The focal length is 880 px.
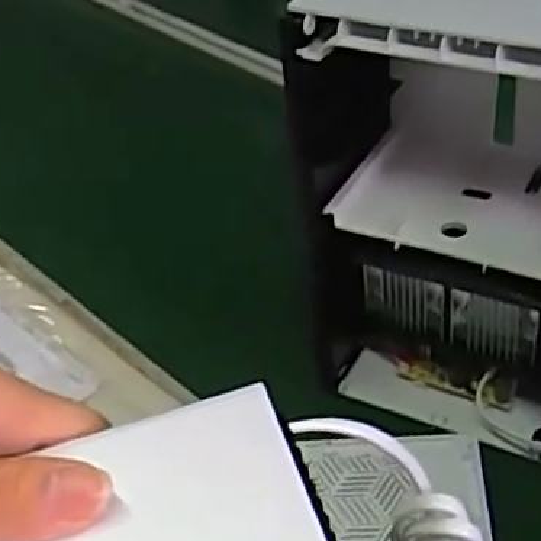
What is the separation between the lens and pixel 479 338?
2.229 ft

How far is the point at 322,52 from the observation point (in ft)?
1.77

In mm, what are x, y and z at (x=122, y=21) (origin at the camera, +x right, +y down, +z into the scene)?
(-238, -403, 1454)

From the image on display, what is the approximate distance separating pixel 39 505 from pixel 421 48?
354 millimetres

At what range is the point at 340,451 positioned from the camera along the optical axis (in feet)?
2.19

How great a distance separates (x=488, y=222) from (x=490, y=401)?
6.77 inches

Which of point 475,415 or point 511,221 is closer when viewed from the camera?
point 511,221

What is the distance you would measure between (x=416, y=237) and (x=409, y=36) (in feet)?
0.52

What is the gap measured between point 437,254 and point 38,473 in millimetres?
406

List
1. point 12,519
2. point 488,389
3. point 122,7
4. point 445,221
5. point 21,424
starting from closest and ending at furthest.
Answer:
point 12,519 < point 21,424 < point 445,221 < point 488,389 < point 122,7

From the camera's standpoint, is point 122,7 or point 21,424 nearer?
point 21,424

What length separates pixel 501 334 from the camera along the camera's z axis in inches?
26.30

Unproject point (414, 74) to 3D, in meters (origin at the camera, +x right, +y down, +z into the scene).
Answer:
(0.110, -0.150, 0.673)

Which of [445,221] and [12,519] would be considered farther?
[445,221]

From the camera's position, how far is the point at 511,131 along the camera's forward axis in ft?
2.17

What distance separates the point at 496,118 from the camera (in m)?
0.66

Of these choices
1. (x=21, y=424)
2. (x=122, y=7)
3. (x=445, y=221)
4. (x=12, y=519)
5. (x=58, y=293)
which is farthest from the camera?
(x=122, y=7)

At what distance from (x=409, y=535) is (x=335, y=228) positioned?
13.00 inches

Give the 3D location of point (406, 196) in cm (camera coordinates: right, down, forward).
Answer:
(10.4, -5.6, 66.4)

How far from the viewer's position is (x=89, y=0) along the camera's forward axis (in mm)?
1434

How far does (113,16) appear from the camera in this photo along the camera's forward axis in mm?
1442

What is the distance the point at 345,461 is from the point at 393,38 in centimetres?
31.8

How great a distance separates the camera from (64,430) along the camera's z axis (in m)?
0.28
